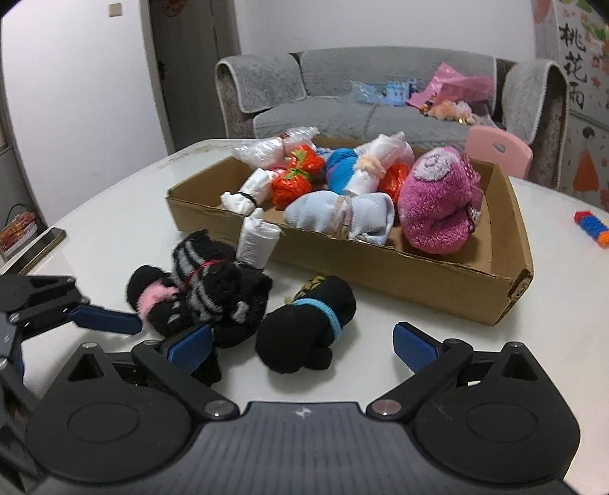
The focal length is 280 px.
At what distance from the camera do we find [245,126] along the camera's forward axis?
4.309 feet

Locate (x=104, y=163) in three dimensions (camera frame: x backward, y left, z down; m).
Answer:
(-1.147, 1.036, -0.499)

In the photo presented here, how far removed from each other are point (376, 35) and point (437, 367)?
1805 millimetres

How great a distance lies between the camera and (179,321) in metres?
0.163

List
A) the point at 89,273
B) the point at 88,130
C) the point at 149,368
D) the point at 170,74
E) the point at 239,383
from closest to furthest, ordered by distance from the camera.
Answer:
the point at 149,368 < the point at 239,383 < the point at 89,273 < the point at 88,130 < the point at 170,74

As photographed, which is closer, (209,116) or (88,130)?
(88,130)

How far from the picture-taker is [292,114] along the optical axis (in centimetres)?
121.8

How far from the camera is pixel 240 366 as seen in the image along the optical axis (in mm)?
159

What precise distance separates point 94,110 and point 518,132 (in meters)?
1.829

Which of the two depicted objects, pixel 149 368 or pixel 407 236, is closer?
pixel 149 368

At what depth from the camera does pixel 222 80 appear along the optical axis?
1.198 meters

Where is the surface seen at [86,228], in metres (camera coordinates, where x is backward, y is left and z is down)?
(-0.355, 0.349, -0.050)

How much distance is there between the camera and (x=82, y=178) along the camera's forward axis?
106.0cm

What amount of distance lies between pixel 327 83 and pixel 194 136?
53.19 inches

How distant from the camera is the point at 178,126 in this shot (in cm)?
221.4

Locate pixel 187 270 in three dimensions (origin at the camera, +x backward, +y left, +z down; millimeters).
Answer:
(-173, 75, 7)

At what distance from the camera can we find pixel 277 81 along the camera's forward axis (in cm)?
132.0

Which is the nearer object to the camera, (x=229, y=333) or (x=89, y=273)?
(x=229, y=333)

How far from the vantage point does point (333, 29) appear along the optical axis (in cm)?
131.8

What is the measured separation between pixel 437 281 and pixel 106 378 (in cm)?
16.2

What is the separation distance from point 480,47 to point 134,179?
5.522ft

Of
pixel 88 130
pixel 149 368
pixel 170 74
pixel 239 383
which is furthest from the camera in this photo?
pixel 170 74

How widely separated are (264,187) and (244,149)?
7.4 centimetres
